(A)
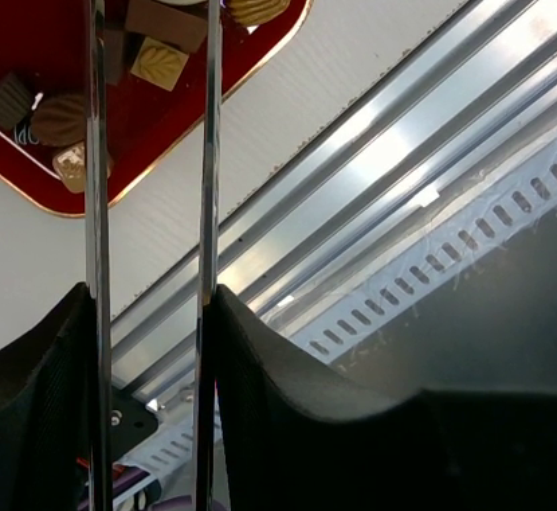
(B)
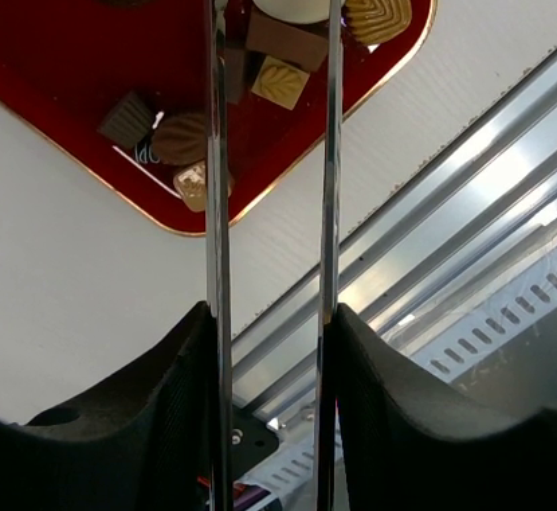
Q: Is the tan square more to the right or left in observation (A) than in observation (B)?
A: left
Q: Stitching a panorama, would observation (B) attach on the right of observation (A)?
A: no
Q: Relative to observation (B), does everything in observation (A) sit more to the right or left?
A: left
